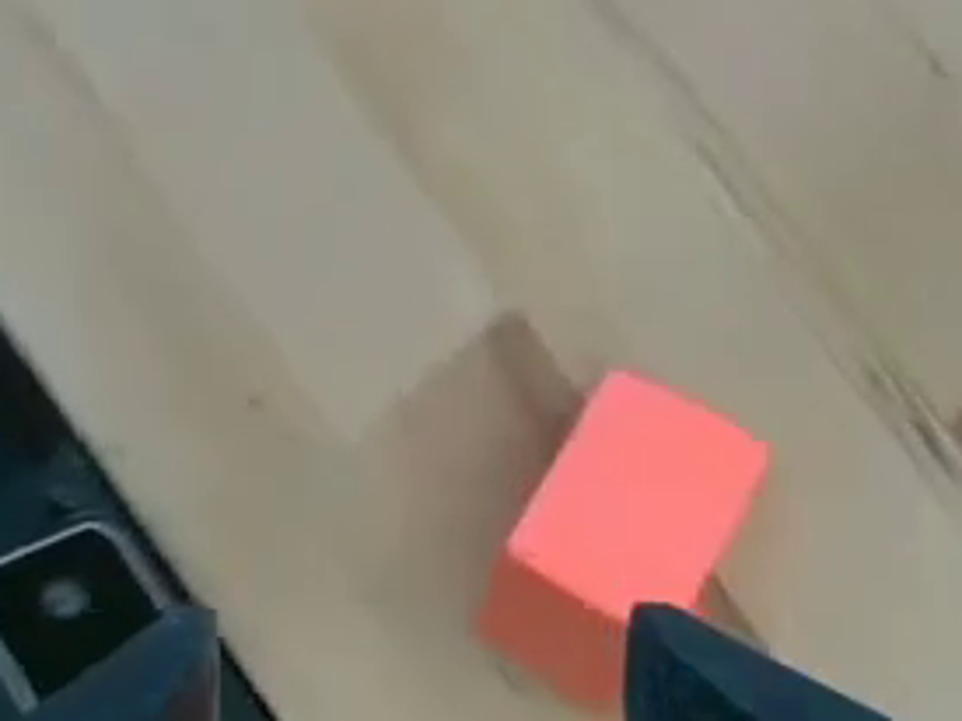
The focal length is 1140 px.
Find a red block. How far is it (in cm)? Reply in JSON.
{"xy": [627, 530], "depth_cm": 18.2}
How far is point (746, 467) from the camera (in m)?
0.185
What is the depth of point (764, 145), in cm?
18.0
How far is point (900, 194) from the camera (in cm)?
17.3
